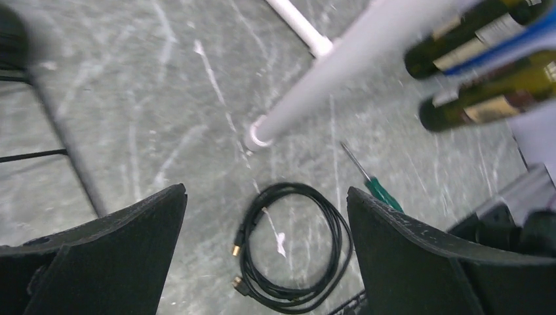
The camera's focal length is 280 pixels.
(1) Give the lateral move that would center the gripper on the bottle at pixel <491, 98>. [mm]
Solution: 318 millimeters right
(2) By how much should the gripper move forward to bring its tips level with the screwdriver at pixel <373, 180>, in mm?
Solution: 177 millimeters
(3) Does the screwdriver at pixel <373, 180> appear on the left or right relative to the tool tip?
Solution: right
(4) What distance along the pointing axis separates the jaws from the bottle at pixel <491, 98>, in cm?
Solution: 25.1 centimeters
